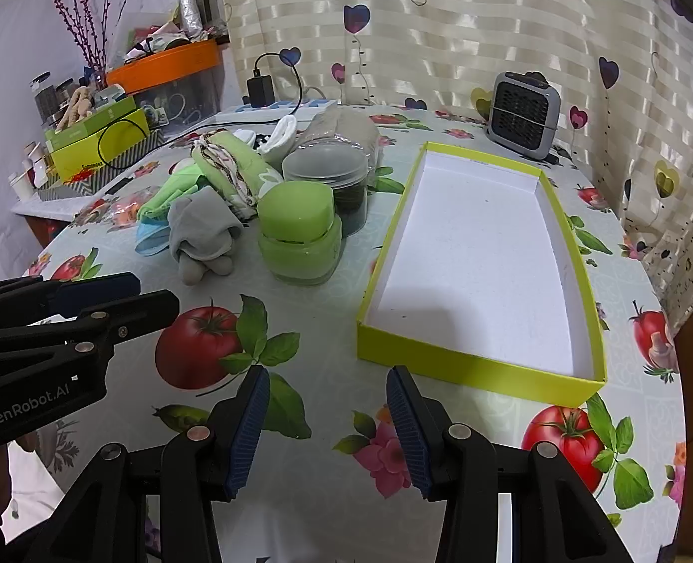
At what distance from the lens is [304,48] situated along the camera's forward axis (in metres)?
0.517

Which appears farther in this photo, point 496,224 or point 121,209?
point 121,209

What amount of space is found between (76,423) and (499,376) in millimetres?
275

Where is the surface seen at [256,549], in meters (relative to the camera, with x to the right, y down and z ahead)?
(-0.041, 0.128, 0.100)

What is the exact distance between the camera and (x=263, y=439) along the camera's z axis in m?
0.143

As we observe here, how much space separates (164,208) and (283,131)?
0.422 feet

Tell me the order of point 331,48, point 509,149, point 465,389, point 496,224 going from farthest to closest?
1. point 331,48
2. point 509,149
3. point 496,224
4. point 465,389

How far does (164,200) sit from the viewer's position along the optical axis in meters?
0.235

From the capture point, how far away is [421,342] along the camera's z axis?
0.481 ft

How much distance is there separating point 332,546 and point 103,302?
0.575ft

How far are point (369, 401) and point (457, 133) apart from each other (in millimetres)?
488

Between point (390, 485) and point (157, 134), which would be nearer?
point (390, 485)

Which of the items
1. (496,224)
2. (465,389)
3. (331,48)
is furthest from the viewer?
(331,48)

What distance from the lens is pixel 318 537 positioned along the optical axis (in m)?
0.107

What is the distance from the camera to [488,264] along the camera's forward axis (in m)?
0.231

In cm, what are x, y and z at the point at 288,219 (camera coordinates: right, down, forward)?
(-3.4, -3.8, 18.0)

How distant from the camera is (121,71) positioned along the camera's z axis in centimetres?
44.7

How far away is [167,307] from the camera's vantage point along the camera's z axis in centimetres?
13.2

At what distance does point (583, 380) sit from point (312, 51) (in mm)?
706

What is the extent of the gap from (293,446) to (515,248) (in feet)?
0.779

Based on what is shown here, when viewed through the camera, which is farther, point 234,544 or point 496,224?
point 496,224

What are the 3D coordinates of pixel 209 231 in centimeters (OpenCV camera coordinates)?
(-10.0, -3.8, 20.9)

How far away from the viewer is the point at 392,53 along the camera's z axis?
0.479m
